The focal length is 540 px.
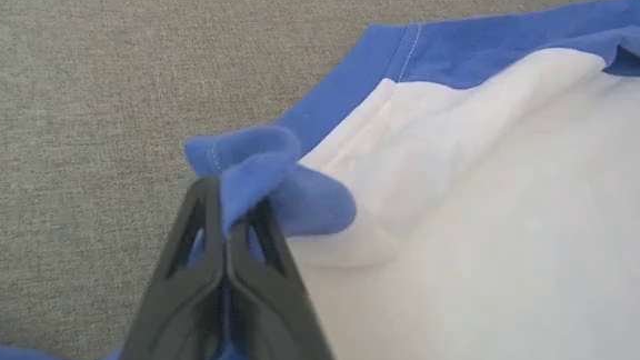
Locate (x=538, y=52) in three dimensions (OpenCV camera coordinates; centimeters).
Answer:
(10.3, -6.1, 27.1)

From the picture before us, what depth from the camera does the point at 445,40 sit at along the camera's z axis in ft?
0.90

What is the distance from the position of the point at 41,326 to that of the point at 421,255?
0.453ft

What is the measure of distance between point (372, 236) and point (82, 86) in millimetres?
132

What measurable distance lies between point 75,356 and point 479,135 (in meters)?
0.18

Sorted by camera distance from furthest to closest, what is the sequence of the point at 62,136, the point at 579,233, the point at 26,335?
the point at 579,233 → the point at 62,136 → the point at 26,335

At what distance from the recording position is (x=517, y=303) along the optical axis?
220mm

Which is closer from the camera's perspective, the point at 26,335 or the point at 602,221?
the point at 26,335

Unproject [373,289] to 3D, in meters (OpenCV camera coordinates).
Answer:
(0.019, 0.040, 0.204)

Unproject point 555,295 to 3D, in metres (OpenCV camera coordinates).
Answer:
(0.090, 0.044, 0.227)

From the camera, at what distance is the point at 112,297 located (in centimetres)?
17.6

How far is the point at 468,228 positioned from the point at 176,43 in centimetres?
15.0

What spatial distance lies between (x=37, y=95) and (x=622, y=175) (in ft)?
0.86

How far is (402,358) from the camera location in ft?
0.64

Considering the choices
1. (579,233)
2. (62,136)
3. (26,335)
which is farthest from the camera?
(579,233)

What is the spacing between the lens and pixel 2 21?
22.6 cm

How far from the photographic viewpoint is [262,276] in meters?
0.08

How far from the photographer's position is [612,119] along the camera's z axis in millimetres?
288

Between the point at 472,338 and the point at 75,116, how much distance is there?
17.3 cm

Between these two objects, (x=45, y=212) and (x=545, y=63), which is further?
(x=545, y=63)

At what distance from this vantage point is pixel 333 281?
0.660ft

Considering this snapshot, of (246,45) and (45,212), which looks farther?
(246,45)

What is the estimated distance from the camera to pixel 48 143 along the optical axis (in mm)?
198
